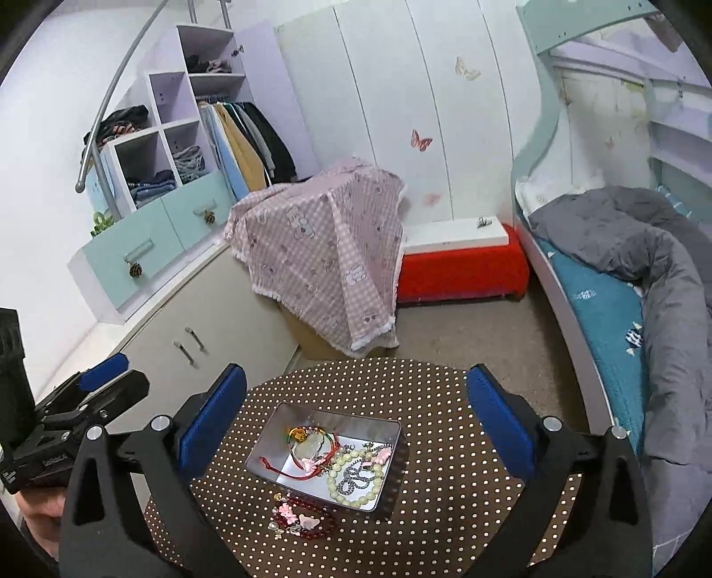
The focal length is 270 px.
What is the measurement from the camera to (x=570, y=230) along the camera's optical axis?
0.871 metres

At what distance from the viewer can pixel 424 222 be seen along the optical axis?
1568 mm

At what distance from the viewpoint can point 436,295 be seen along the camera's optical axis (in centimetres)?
142.0

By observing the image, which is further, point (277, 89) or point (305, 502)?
point (277, 89)

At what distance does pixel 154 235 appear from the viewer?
2.495 ft

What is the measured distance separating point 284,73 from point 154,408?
5.460 feet

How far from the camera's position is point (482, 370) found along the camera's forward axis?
98 millimetres

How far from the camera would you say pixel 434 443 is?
0.257 m

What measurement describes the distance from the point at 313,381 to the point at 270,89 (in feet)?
5.116

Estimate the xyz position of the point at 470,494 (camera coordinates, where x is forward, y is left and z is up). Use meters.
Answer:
(0.196, -0.113, -0.200)

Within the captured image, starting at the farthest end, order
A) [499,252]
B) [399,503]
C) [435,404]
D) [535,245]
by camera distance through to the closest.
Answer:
[499,252]
[535,245]
[435,404]
[399,503]

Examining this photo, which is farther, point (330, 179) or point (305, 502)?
point (330, 179)

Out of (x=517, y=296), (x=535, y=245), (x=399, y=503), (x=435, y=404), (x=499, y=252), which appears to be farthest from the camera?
(x=517, y=296)

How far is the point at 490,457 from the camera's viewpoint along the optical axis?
0.726 feet

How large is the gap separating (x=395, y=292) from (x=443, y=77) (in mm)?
1178

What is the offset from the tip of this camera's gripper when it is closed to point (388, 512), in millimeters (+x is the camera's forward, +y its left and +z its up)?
(69, -31, -177)

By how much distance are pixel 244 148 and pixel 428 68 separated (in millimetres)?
1014

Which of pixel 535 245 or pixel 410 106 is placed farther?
pixel 410 106

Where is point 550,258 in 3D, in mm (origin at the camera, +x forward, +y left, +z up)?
(903, -793, 130)

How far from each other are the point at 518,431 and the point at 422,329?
136.7 centimetres

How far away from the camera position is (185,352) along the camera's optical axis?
2.480ft

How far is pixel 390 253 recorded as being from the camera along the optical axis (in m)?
1.298

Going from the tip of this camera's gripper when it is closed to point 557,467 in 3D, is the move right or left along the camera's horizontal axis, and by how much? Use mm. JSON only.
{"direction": "right", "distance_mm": 51}

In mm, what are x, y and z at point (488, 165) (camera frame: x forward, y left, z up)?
(1264, -730, 684)

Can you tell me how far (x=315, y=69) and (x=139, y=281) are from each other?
1371 millimetres

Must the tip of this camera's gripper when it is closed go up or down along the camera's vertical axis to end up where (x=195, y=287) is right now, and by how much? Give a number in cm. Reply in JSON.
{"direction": "up", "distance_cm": 4.5}

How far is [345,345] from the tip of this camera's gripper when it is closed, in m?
1.067
